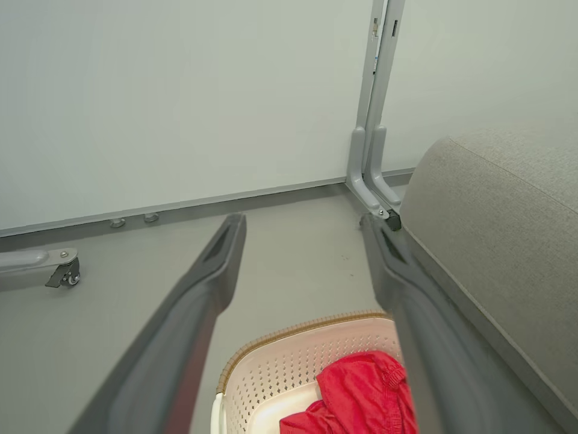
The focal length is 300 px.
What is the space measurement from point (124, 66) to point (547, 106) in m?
1.30

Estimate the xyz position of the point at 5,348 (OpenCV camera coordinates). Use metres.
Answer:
(-0.533, 0.247, 0.544)

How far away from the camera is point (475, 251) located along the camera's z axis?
48.0 centimetres

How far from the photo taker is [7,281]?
0.64 m

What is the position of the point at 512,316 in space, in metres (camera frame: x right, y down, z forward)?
(0.339, 0.152, 0.434)

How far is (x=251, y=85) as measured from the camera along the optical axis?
0.66 metres

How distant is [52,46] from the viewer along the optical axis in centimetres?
50.7

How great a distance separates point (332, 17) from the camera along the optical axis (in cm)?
61.9

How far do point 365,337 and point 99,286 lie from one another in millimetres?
574

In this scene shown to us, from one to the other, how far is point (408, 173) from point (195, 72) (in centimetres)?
70.6

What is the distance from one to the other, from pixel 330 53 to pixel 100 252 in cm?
73.2

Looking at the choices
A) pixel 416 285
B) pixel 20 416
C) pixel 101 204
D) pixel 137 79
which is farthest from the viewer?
pixel 101 204

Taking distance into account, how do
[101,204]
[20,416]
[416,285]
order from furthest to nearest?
[101,204]
[20,416]
[416,285]

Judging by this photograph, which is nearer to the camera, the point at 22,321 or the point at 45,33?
the point at 45,33

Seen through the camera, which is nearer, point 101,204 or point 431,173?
point 431,173

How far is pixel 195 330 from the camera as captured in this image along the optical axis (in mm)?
68

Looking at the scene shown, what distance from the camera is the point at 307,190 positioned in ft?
3.14

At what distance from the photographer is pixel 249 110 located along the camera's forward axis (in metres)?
0.69

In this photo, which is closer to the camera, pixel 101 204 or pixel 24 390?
pixel 24 390

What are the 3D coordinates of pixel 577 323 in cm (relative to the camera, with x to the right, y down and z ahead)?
(36.1, 13.4, 34.7)

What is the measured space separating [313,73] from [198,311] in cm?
71.4

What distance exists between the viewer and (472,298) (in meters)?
0.50

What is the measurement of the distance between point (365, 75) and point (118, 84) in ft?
1.83
